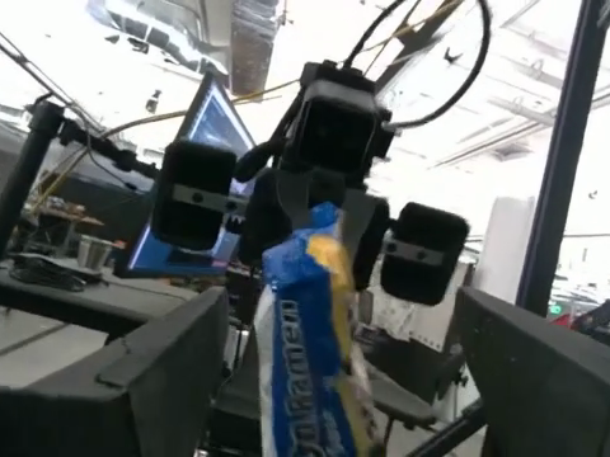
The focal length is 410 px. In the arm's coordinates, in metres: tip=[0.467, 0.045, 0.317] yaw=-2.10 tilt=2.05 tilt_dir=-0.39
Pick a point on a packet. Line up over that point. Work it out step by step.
Packet: pixel (318, 419)
Spot straight below the gripper: (331, 355)
Gap right in the picture: about 0.001 m
Gap up in the picture: about 0.005 m (as if seen from straight overhead; perspective puts the point's pixel below the landing spot)
Picture right, in the arm's axes = (cos(yaw), sin(yaw)) = (cos(-2.10), sin(-2.10)) = (-0.505, -0.863)
Picture up, in the arm's axes = (-sin(yaw), cos(yaw)) = (0.863, -0.505)
Move = gap right * picture right + gap up * picture up = 0.001 * (-0.505, -0.863) + 0.005 * (0.863, -0.505) = (0.004, -0.003) m
Goal = tip + move = (0.467, 0.045) + (0.004, -0.003) = (0.471, 0.042) m
Distance to move = sqrt(0.004^2 + (-0.003)^2) = 0.005 m
Lined up to begin with (within 0.02 m)? 0.005 < 0.02, so yes
